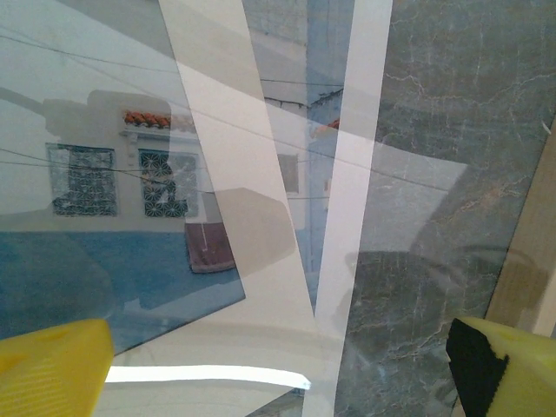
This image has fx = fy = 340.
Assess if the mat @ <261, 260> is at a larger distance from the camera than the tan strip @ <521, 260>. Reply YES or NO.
NO
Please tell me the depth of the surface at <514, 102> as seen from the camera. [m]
approximately 0.171 metres
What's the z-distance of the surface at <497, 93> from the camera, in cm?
approximately 16.4 centimetres
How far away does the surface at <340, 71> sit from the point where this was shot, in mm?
approximately 124 millimetres
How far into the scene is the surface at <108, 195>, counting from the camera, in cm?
approximately 10.1 centimetres
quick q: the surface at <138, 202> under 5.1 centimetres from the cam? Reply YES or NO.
NO
